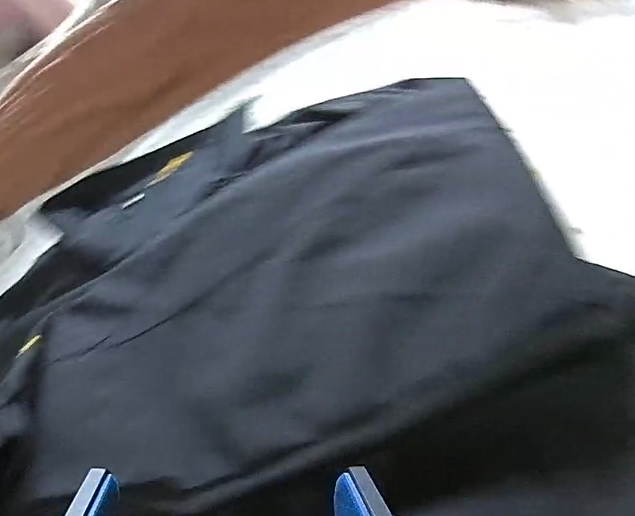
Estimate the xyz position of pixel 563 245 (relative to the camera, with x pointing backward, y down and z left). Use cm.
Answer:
(-18.7, -1.1, -11.0)

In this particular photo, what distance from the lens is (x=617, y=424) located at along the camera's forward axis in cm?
13.3

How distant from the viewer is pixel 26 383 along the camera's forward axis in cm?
29.1

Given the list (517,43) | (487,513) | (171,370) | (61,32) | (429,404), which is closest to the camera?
(487,513)

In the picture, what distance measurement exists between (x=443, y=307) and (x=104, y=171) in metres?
0.386

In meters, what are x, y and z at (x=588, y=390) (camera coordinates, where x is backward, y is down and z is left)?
(-0.146, 0.041, -0.103)

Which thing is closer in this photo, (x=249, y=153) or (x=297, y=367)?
(x=297, y=367)

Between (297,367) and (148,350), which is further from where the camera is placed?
(148,350)

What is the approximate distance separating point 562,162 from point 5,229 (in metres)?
0.625

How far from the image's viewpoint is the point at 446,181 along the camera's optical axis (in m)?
0.238

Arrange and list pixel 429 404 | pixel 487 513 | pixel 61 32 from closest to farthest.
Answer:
pixel 487 513
pixel 429 404
pixel 61 32

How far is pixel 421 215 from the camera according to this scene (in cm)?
22.5

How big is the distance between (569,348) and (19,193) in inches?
25.32

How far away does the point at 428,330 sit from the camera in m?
0.182

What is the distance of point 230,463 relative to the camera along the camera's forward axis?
7.25 inches

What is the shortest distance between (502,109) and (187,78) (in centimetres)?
40.2

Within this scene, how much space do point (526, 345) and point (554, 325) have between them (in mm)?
18

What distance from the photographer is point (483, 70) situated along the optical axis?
32.8 centimetres

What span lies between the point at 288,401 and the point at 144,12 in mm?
565

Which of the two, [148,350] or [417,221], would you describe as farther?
[148,350]

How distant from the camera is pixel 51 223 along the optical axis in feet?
1.260

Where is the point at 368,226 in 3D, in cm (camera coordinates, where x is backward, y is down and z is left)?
(-23.3, -1.6, -2.6)

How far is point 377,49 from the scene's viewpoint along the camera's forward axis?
0.417m
